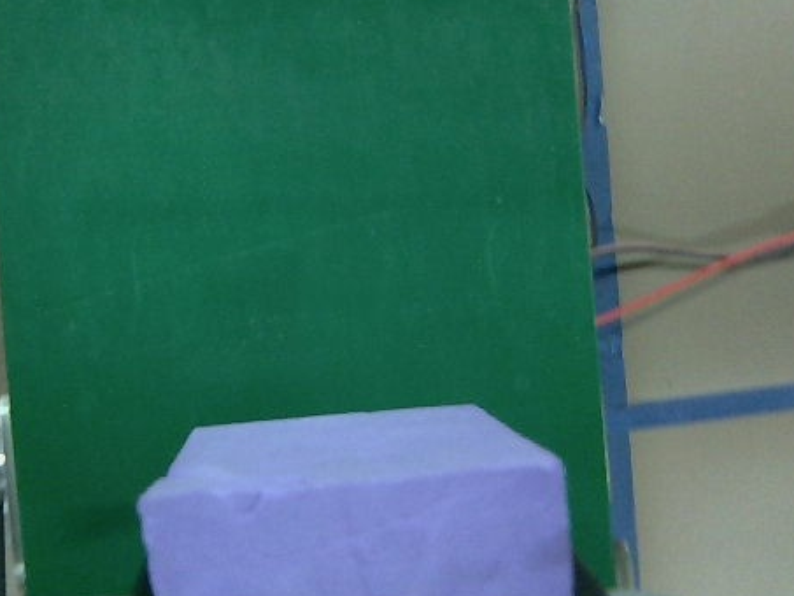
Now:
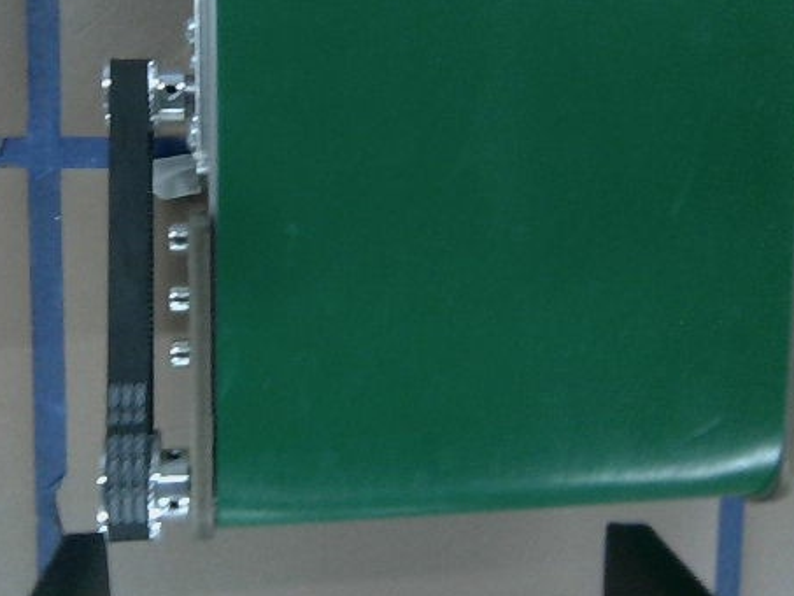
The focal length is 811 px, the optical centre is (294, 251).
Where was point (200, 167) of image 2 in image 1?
moved
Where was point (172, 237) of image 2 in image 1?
moved
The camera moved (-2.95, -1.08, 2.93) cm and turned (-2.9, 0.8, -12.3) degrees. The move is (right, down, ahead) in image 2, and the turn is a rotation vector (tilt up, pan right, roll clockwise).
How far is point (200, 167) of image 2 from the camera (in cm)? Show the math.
Match in image 1: it moved, so can't triangulate
Estimated depth: about 19.2 cm
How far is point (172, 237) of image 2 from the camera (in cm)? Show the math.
Match in image 1: it moved, so can't triangulate
Estimated depth: about 19.5 cm
